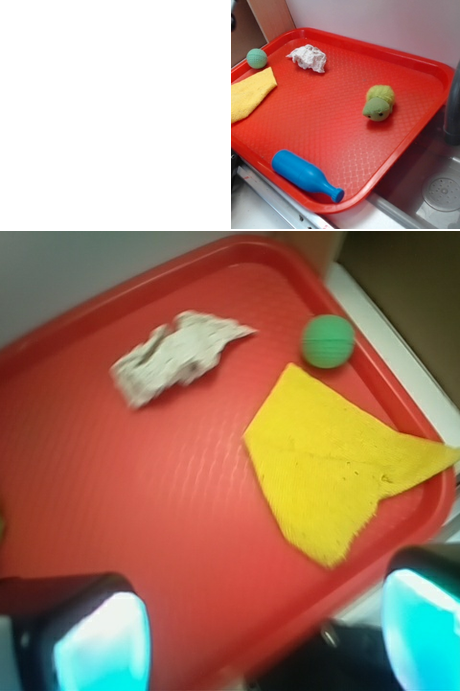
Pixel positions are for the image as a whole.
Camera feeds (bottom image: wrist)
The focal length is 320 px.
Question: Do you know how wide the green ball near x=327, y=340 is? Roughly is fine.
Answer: 42 mm

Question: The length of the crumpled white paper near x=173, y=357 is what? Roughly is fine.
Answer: 109 mm

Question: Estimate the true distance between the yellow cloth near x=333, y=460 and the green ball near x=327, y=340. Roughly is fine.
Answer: 93 mm

